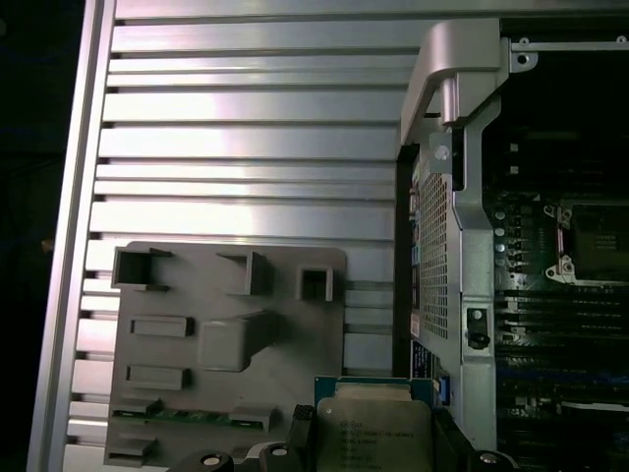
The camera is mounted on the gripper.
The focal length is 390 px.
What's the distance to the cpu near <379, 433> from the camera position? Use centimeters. 14.2 centimeters
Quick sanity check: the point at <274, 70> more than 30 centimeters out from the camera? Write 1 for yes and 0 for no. 1
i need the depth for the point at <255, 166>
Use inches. 15.0 inches
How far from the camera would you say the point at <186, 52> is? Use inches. 16.0 inches
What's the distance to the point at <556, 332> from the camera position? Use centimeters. 32.2 centimeters
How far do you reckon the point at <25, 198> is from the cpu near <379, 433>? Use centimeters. 151.3 centimeters
